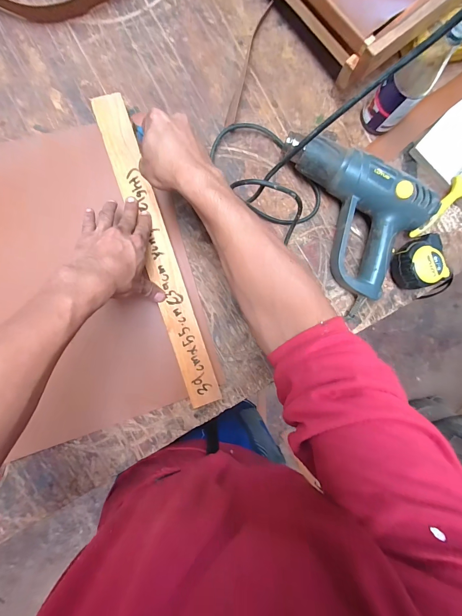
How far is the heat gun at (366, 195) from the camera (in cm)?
46.6
